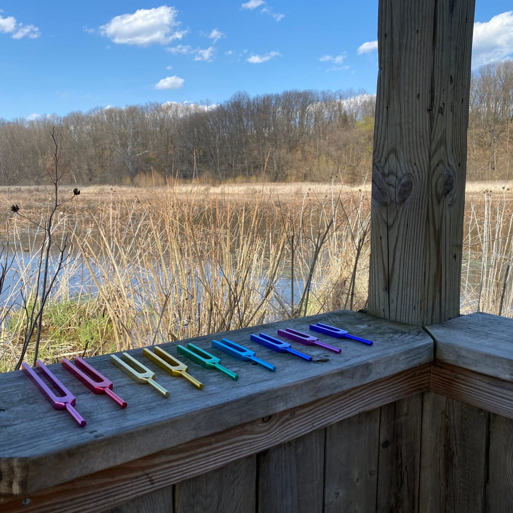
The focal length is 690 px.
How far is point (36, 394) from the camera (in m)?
1.144
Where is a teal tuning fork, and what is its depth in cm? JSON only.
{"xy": [240, 352], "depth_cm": 130.6}
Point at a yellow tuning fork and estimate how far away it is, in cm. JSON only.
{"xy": [138, 372], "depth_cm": 123.7}
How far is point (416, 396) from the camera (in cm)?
146.8
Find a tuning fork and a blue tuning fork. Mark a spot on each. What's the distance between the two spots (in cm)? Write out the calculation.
Tuning fork: pixel (51, 395), depth: about 111.4 cm
Blue tuning fork: pixel (337, 333), depth: about 145.7 cm
Gap across the image: about 50.9 cm
Depth gap = 145.7 - 111.4 = 34.3 cm
Straight-line distance = sqrt(gap across the image^2 + depth gap^2) = sqrt(50.9^2 + 34.3^2) = 61.4 cm
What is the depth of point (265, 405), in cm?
116.4
